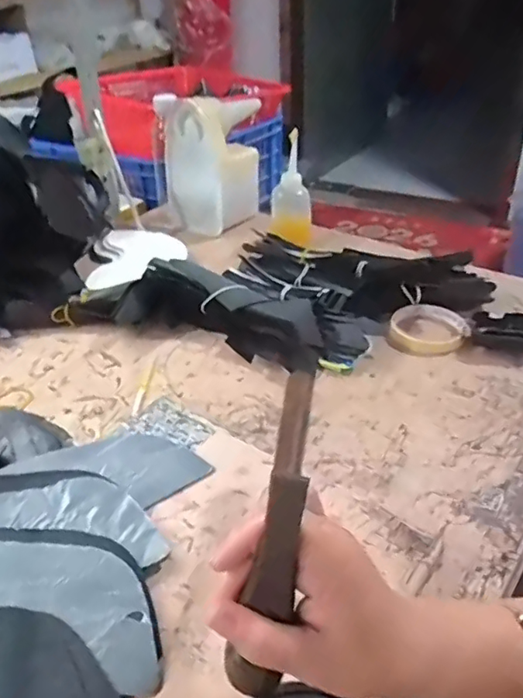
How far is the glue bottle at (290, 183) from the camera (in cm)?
88.4
